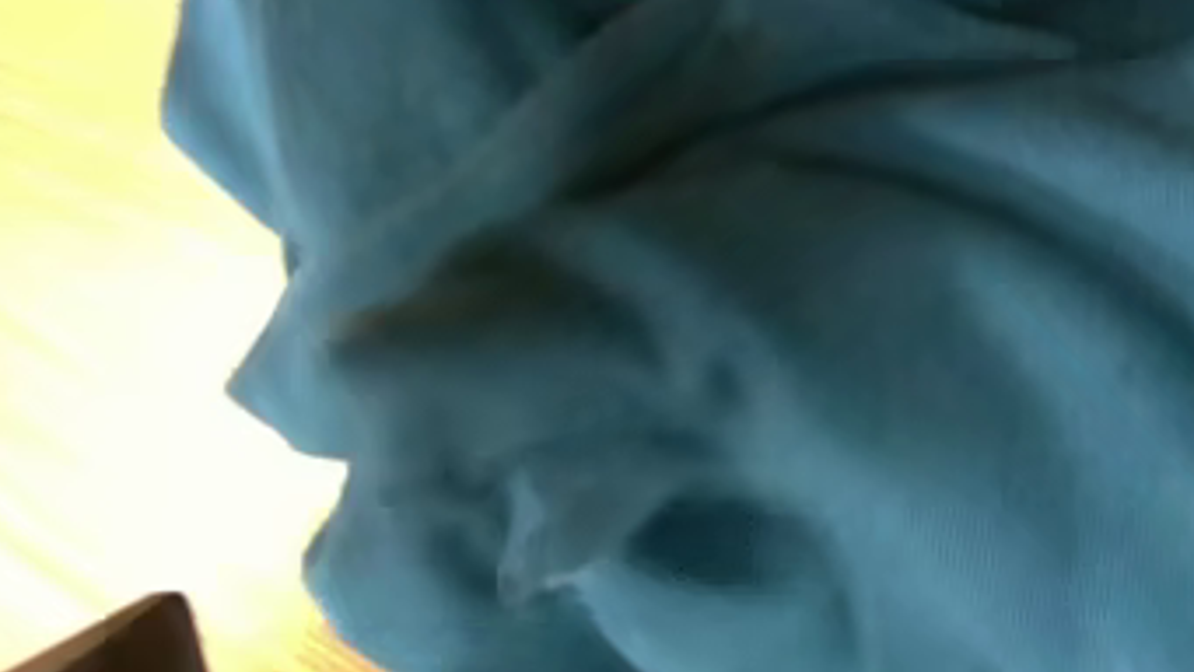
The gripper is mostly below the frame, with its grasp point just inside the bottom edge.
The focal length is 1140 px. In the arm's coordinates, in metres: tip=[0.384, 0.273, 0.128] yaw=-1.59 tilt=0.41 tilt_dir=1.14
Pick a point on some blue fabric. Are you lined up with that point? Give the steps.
Blue fabric: at (1038, 103)
Going straight down, the gripper lands at: (1035, 245)
Gap right in the picture: about -0.002 m
Gap up in the picture: about 0.027 m
Picture right, in the arm's axes = (cos(yaw), sin(yaw)) = (cos(-1.59), sin(-1.59)) = (-0.019, -1.000)
Picture up, in the arm's axes = (-sin(yaw), cos(yaw)) = (1.000, -0.019)
Move = gap right * picture right + gap up * picture up = -0.002 * (-0.019, -1.000) + 0.027 * (1.000, -0.019) = (0.027, 0.001) m
Goal = tip + move = (0.384, 0.273) + (0.027, 0.001) = (0.411, 0.274) m
Distance to move = sqrt(0.027^2 + 0.001^2) = 0.027 m
Lined up (within 0.02 m)? 0.027 >= 0.02, so no
